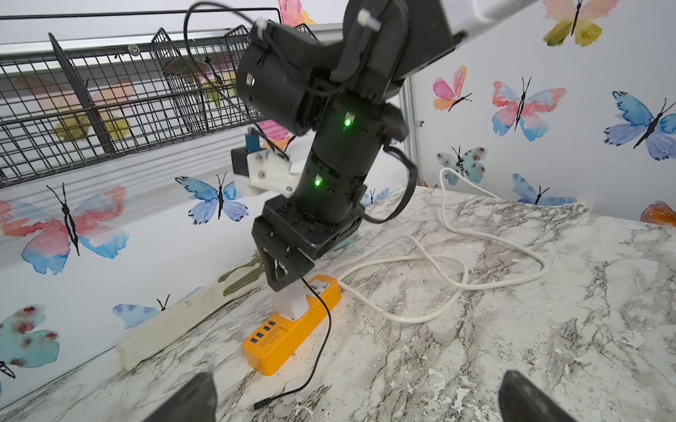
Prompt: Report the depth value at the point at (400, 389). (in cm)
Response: 31.0

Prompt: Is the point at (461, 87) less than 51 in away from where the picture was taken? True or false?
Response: true

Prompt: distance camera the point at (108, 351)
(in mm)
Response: 449

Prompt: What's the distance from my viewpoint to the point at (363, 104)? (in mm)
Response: 205

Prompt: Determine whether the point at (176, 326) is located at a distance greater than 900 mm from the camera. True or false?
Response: false

